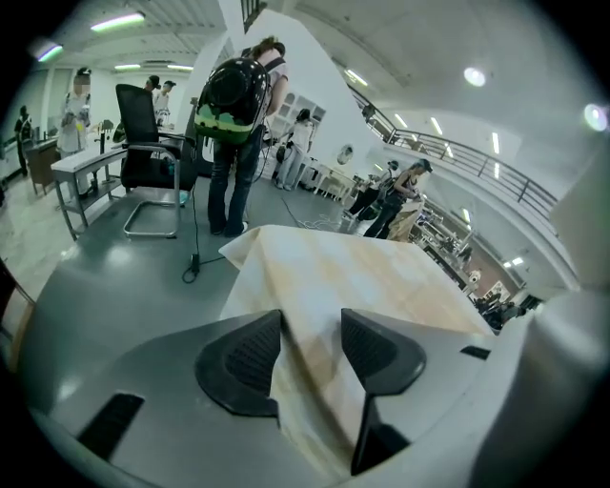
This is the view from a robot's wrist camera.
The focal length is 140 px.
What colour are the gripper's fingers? Black
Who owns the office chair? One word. Unknown
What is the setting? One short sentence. It is a large indoor workspace with several people, tables and a railed balcony.
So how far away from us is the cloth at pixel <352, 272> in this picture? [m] about 0.18 meters
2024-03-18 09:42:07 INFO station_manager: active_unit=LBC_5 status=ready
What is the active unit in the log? LBC_5
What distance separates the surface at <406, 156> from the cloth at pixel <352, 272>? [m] about 5.86 meters
